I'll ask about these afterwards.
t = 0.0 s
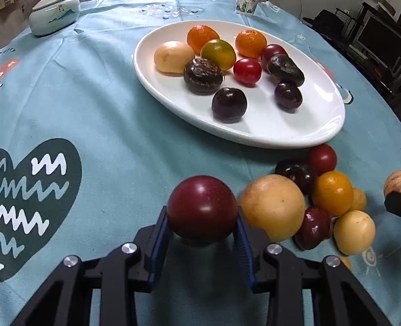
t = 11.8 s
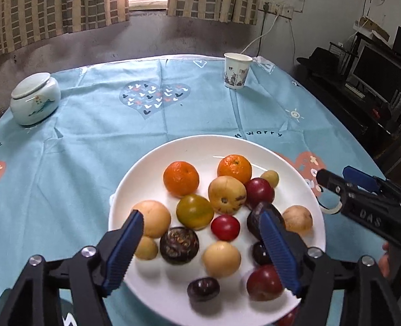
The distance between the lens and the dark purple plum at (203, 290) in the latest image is 15.7 centimetres.
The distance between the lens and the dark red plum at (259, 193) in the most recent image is 22.7 centimetres.
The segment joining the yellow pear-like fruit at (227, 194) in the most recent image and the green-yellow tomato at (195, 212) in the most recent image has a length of 4.1 centimetres.
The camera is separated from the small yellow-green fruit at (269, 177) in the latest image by 25.1 centimetres.
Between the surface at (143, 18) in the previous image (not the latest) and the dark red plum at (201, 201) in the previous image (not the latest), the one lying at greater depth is the surface at (143, 18) in the previous image (not the latest).
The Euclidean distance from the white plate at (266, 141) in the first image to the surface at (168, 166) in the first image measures 7.4 centimetres.
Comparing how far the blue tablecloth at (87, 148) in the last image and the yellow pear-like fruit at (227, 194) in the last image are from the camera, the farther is the blue tablecloth.
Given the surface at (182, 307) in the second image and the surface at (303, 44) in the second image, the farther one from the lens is the surface at (303, 44) in the second image.
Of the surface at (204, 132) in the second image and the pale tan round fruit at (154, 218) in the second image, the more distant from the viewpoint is the surface at (204, 132) in the second image.
